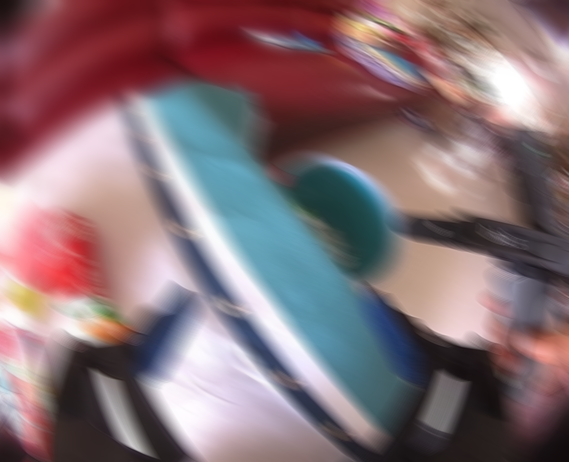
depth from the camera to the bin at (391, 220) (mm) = 352
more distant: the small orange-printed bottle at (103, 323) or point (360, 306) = point (360, 306)
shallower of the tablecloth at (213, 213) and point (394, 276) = tablecloth at (213, 213)
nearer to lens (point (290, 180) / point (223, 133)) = point (223, 133)
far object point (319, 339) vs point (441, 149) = point (441, 149)
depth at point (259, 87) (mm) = 480
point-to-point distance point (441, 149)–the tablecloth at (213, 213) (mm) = 2130
